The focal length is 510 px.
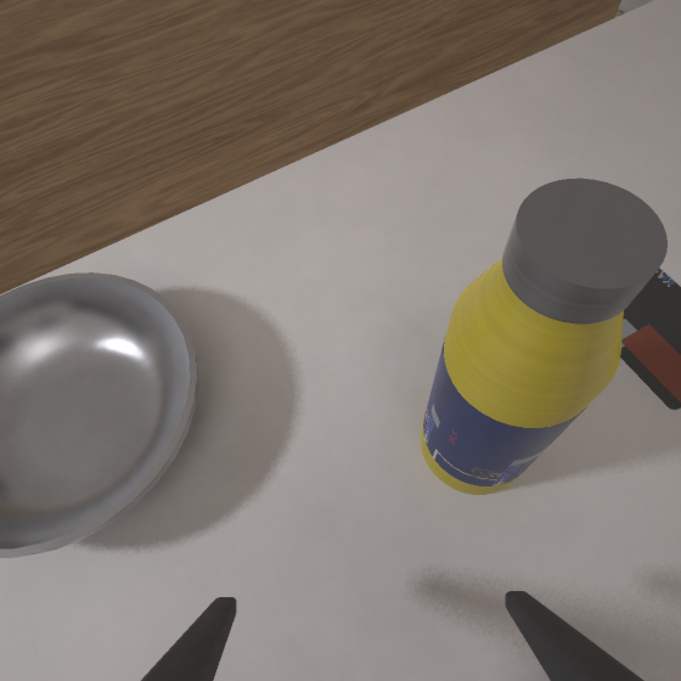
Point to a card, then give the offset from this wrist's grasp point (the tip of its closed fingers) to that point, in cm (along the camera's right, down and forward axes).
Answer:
(656, 337), offset (14.3, -8.0, 9.4)

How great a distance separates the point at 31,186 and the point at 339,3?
32.7cm

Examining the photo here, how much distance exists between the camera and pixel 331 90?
54.1cm

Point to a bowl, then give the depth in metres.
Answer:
[86, 405], 0.239 metres

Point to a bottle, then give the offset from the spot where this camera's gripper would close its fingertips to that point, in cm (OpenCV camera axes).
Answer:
(538, 331), offset (3.6, -8.0, -3.4)

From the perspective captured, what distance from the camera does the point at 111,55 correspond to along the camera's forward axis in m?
0.405

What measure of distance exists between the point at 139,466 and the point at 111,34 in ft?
1.154

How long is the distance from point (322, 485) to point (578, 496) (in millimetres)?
107

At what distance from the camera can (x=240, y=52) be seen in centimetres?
45.8

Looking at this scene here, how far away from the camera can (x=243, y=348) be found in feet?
0.835

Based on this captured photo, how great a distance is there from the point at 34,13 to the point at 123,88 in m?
0.079

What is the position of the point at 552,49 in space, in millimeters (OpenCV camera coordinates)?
(152, -208, 363)

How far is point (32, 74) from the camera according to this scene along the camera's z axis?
0.386 metres

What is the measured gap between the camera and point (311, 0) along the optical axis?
45.7 centimetres

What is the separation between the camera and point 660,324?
9.78 inches

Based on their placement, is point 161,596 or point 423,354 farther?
point 423,354

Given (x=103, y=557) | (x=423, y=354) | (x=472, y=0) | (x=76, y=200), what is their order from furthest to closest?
(x=472, y=0) → (x=76, y=200) → (x=423, y=354) → (x=103, y=557)

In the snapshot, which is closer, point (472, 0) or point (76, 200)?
point (76, 200)

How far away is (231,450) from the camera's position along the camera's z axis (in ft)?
0.750

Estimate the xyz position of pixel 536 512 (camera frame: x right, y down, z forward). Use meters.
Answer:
(0.081, 0.071, 0.209)
